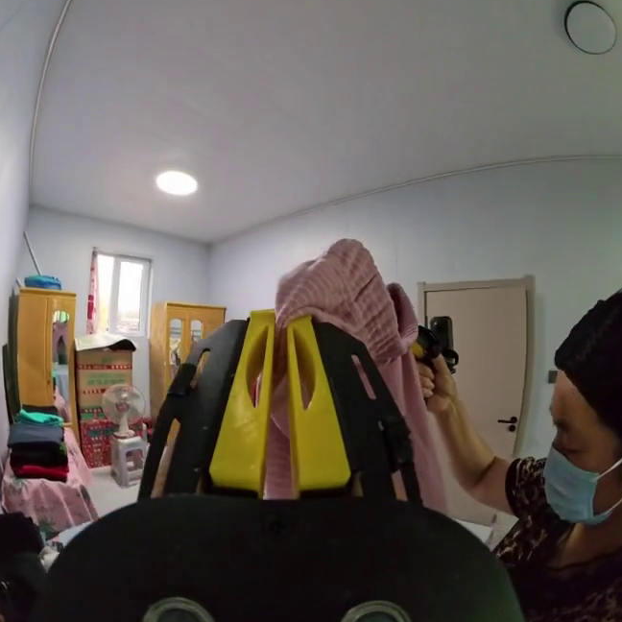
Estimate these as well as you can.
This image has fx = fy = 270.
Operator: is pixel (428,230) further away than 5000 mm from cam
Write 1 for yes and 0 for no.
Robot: 0
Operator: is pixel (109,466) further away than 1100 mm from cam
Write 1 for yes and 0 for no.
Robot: 1
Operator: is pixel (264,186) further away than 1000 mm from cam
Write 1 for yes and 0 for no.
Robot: 1
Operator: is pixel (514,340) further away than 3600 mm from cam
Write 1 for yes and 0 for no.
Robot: 0
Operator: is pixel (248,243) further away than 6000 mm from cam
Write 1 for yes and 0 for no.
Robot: 0
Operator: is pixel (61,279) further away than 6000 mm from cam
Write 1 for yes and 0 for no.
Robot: 0
